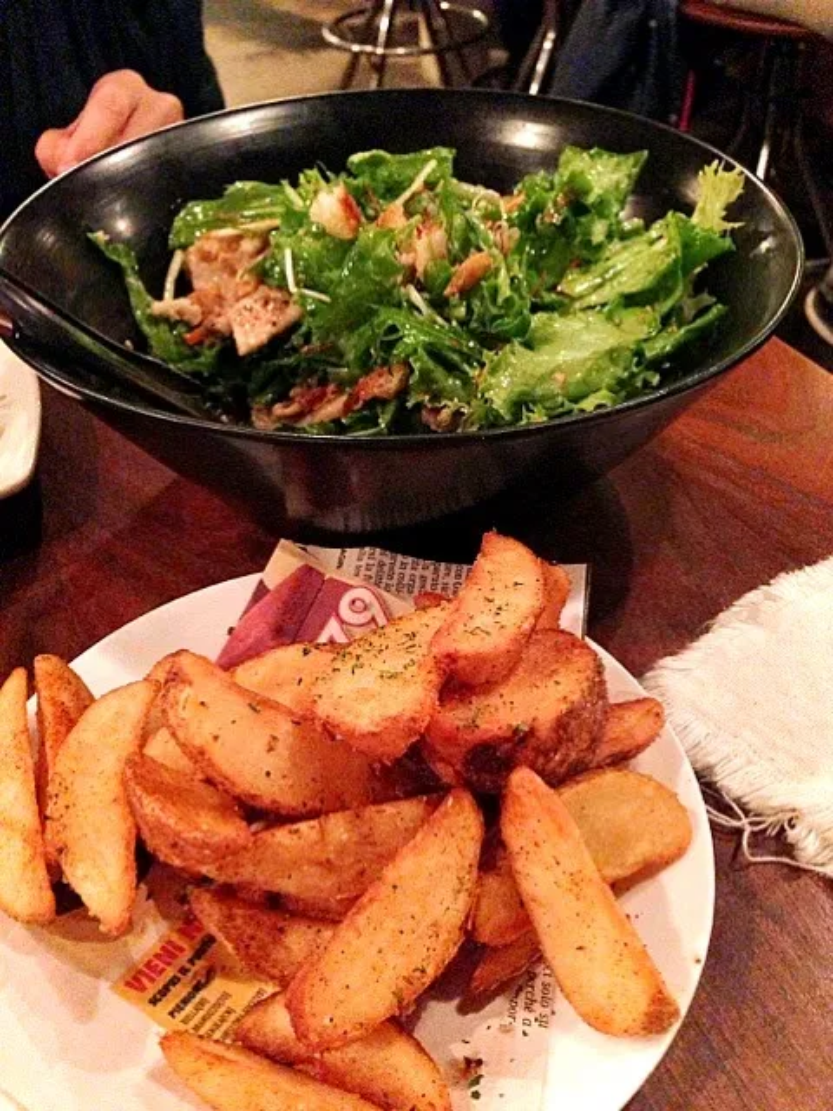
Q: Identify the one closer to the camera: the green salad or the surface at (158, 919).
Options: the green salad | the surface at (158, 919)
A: the surface at (158, 919)
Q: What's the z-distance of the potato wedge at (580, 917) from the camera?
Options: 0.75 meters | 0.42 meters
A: 0.42 meters
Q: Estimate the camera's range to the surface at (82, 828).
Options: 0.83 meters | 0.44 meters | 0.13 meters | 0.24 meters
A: 0.44 meters
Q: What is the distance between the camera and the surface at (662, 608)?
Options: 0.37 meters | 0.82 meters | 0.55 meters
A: 0.55 meters
